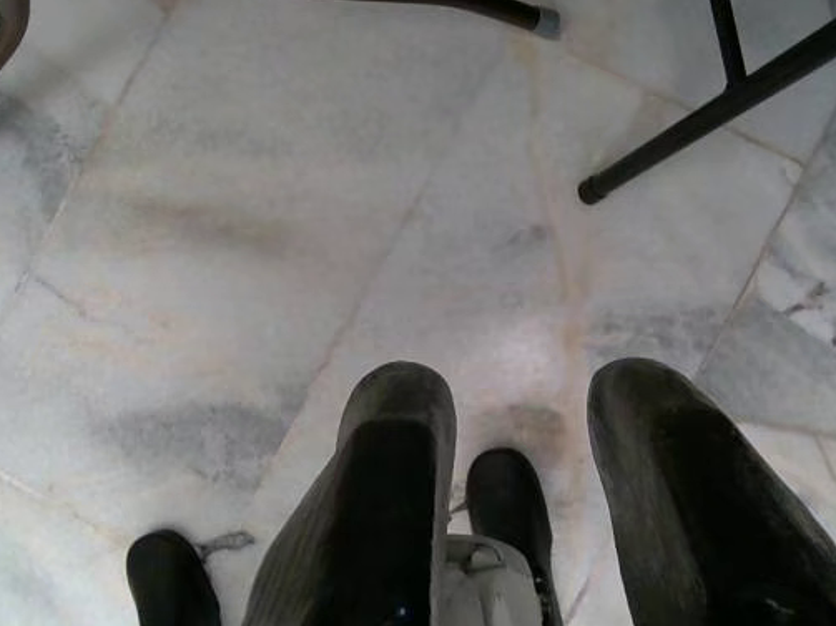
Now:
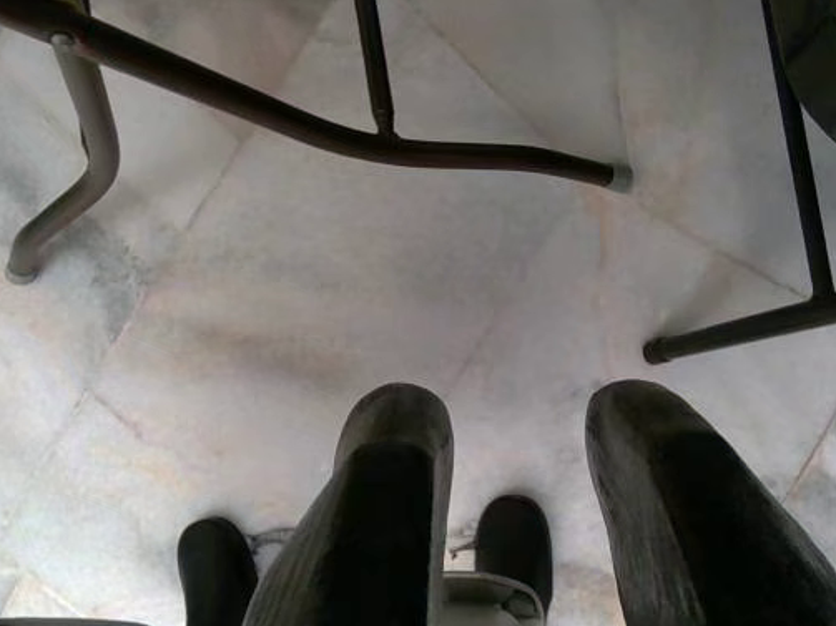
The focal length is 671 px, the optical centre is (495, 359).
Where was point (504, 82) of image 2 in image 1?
out of view
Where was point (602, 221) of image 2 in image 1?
[531, 68]
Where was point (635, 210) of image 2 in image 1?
[565, 56]
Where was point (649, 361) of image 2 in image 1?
[585, 201]
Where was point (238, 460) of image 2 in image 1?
[185, 330]
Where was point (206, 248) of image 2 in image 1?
[139, 121]
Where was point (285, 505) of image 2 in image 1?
[233, 370]
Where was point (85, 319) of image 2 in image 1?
[19, 203]
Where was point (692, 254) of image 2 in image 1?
[621, 95]
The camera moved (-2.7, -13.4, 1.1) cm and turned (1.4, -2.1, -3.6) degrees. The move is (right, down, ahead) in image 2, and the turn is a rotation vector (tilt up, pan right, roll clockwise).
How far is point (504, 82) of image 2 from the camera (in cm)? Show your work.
Match in image 1: out of view, so can't triangulate
Depth ≈ 67.1 cm
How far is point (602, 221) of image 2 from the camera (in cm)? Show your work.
Match in image 1: (531, 68)
Lens distortion: small
With the camera's turn undone = (531, 68) rotated by (-1.4, 2.1, 3.6) degrees = (573, 90)
Disparity in y = 90 − 221 = -131 px
Pixels from centre = 90 − 359 = -269 px
Depth = (focal length × move down − pixels from centre × move ahead) / disparity = (671 × (-13.4) − (-269) × 1.1) / (-131) = (-8991.4 − (-295.9)) / (-131) = -8695.5 / (-131) = 66.4 cm
